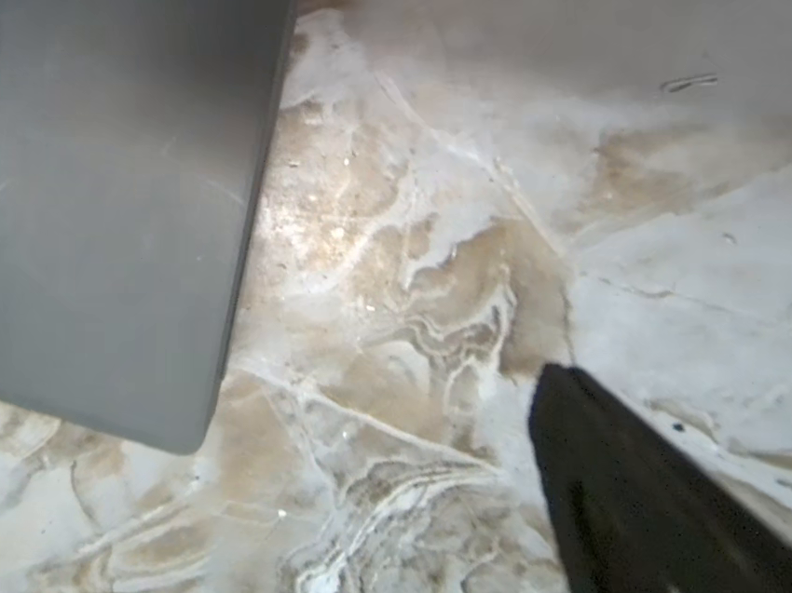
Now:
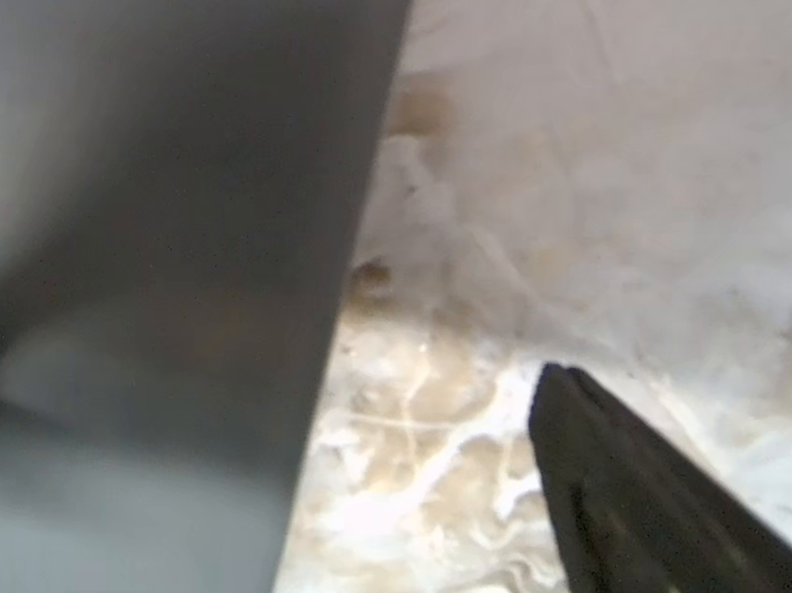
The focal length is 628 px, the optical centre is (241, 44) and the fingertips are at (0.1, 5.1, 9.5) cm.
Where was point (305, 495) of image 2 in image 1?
[264, 275]
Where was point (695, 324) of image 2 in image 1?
[534, 142]
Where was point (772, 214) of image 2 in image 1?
[584, 62]
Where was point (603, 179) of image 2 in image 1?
[465, 39]
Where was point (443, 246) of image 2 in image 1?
[357, 87]
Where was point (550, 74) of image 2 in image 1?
out of view
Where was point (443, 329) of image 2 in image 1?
[359, 147]
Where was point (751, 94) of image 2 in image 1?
out of view
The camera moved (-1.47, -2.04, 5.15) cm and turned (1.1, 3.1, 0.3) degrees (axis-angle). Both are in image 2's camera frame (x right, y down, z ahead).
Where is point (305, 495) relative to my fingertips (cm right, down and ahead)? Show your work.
In image 1: (264, 275)
Lens distortion: small
Corrected for the turn = (264, 275) rotated by (-1.1, -3.1, -0.3) degrees = (231, 289)
Parallax in y = 289 - 495 = -206 px
Pixels from centre = 289 - 44 = 245 px
Depth = (focal length * move down - pixels from centre * move ahead) / parallax = (628 * (-2.04) - 245 * 5.15) / (-206) = (-1281.12 - 1261.75) / (-206) = -2542.87 / (-206) = 12.3 cm
Right of the camera: about 1.3 cm
Down from the camera: about 8.3 cm
From the fingertips = (right, down, depth) - fingertips = (1.3, 8.3, 12.3) - (0.1, 5.1, 9.5) = (1.2, 3.2, 2.8) cm
Between the fingers? no
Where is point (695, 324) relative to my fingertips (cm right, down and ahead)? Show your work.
In image 1: (534, 142)
Lens distortion: small
Corrected for the turn = (534, 142) rotated by (-1.1, -3.1, -0.3) degrees = (495, 151)
Parallax in x = 495 - 695 = -200 px
Pixels from centre = 495 - 241 = 254 px
Depth = (focal length * move right - pixels from centre * move ahead) / parallax = (628 * (-1.47) - 254 * 5.15) / (-200) = (-923.16 - 1308.1) / (-200) = -2231.26 / (-200) = 11.2 cm
Right of the camera: about 8.1 cm
Down from the camera: about 4.7 cm
From the fingertips = (right, down, depth) - fingertips = (8.1, 4.7, 11.2) - (0.1, 5.1, 9.5) = (8.0, -0.4, 1.7) cm
Between the fingers? no
